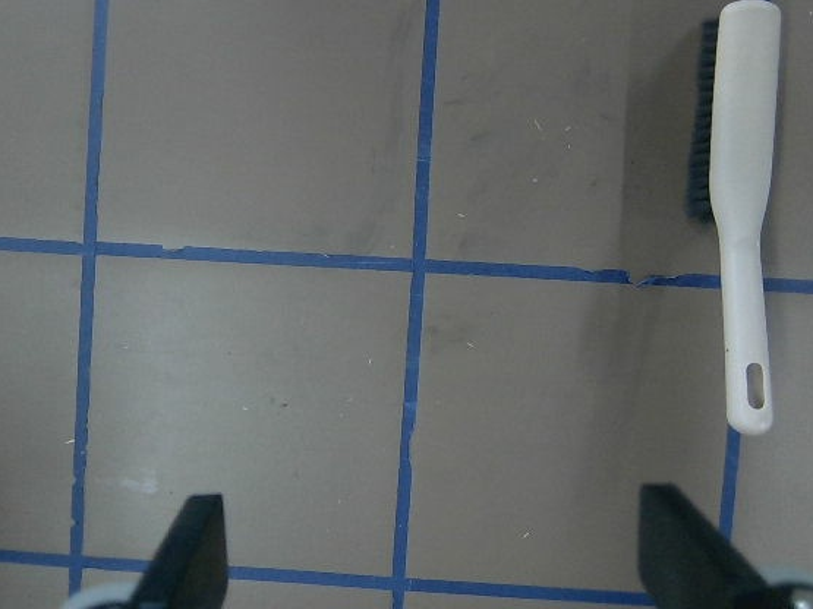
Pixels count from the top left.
> what sideways move puts the gripper in line with the brush at x=733, y=136 (inches)? Leave out the unit. Positive means left.
-8.4
> Tell me how far into the scene the brush at x=733, y=136 sits, measured from the camera. Report lengths in inches. Leave out the unit.
17.2
> What is the up/down distance the TCP must travel in the tool frame to align with the brush at x=733, y=136 (inches)? Leave out the unit. Use signs: + is down.
-4.2
